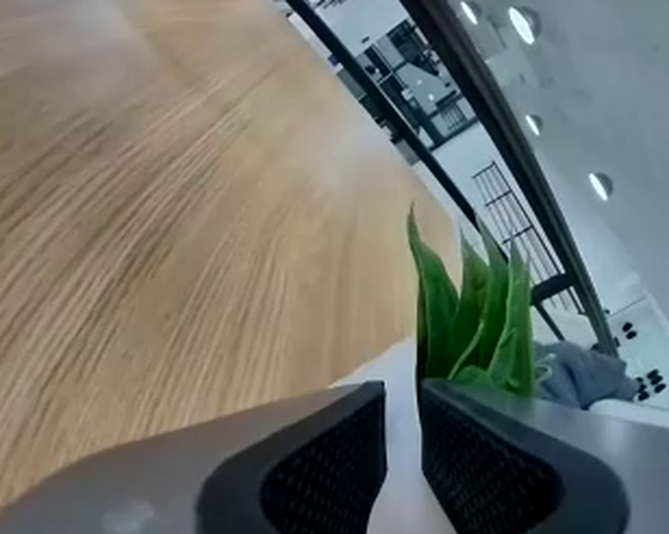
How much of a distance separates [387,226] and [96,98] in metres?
0.34

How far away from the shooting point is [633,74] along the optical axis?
8.830 ft

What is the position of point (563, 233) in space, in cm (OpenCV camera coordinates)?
(72.0, -9.2, 87.8)

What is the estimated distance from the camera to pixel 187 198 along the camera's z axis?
195mm

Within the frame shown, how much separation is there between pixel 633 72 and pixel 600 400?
5083mm

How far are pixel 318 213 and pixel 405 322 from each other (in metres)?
0.14

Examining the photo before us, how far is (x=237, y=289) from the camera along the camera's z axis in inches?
7.71

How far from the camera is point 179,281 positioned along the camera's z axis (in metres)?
0.17

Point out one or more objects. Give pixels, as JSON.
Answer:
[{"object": "leaves", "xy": [474, 309]}, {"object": "white pot", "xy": [400, 476]}]

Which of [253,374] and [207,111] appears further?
[207,111]

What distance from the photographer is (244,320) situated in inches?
7.46

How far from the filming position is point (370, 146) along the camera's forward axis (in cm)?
52.1

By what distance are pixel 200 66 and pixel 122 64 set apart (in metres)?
0.08

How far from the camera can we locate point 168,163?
0.631 feet

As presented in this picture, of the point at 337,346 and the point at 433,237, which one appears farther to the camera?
the point at 433,237

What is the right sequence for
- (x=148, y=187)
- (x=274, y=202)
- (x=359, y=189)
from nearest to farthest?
(x=148, y=187)
(x=274, y=202)
(x=359, y=189)

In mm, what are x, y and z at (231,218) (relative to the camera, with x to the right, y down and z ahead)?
(-69, -31, 217)

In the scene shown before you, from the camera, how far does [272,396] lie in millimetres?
180
